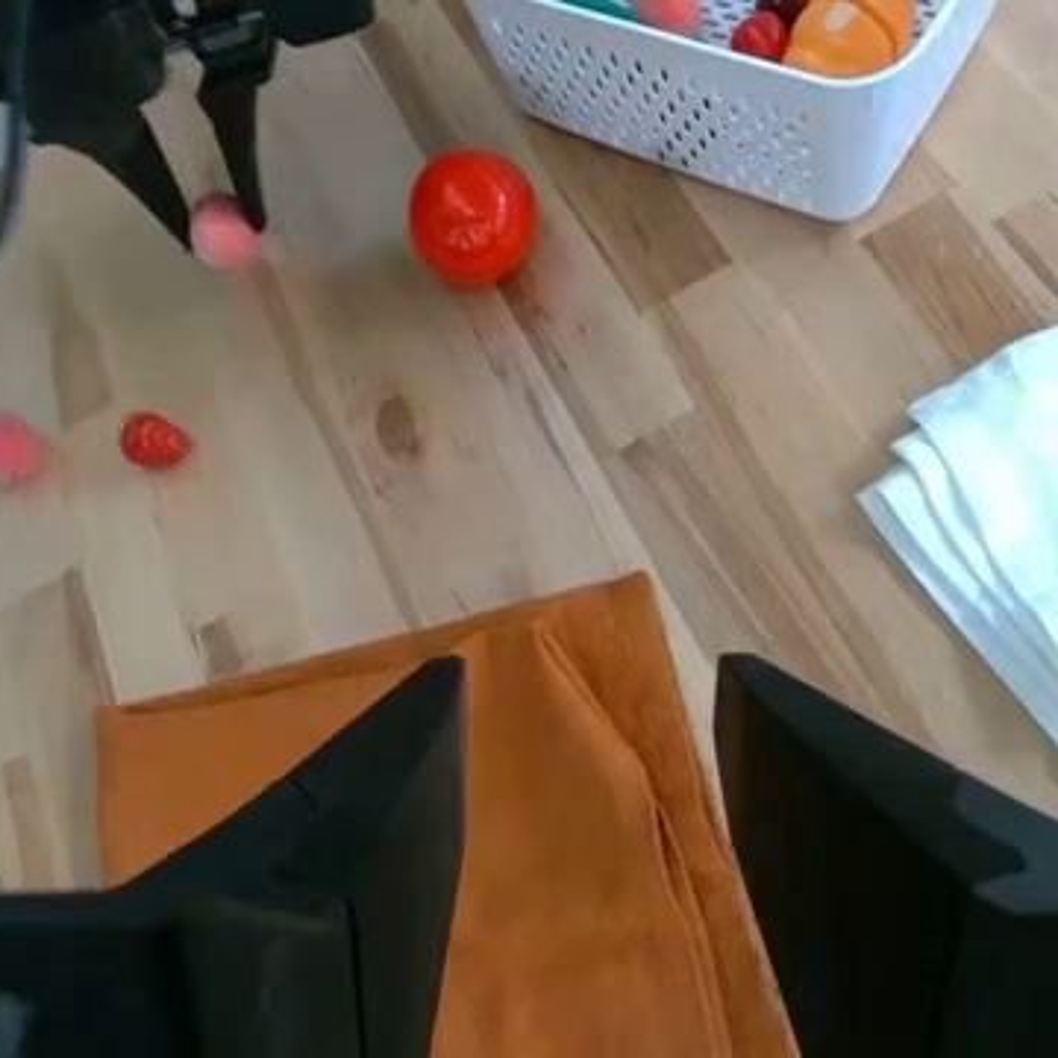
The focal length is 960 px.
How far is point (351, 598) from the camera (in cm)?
38.2
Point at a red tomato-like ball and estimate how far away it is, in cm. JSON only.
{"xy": [474, 195], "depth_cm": 38.2}
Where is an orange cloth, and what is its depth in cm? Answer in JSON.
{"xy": [603, 965], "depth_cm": 30.6}
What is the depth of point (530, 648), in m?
0.34
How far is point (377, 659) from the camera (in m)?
0.36
